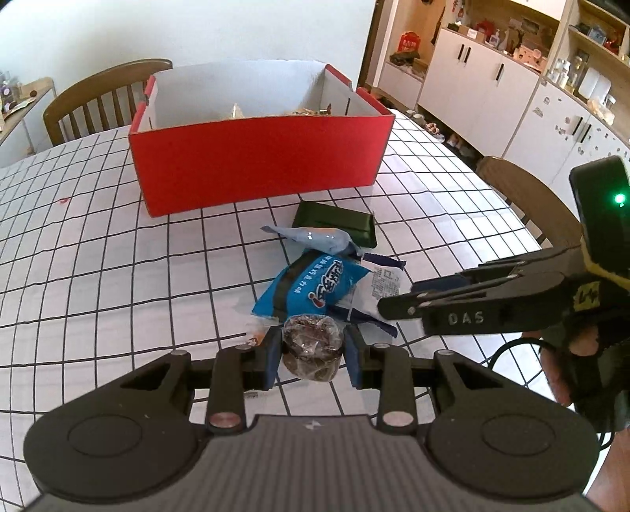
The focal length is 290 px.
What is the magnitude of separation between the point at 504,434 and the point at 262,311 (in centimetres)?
21.0

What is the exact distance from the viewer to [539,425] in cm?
4.5

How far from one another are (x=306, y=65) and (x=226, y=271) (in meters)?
0.358

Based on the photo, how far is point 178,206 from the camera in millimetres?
297

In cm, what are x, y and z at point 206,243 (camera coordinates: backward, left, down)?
(-28.2, 10.6, -1.9)

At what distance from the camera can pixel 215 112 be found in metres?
0.409

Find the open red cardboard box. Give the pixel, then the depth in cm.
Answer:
[256, 161], 28.5 cm

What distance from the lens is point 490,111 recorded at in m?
1.633

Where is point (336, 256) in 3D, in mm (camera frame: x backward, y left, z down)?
(-240, -20, -5)

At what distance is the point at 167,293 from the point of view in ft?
0.795

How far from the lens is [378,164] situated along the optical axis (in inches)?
13.68

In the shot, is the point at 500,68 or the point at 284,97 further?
the point at 500,68

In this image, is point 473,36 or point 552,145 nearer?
point 552,145

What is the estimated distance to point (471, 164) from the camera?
6.736 ft

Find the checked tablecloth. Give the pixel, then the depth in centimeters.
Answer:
(98,275), 23.8 centimeters

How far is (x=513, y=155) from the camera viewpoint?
1.597 meters

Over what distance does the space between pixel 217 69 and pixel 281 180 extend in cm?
22.7

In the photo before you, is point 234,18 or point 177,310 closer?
point 177,310

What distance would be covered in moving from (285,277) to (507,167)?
1.765 ft
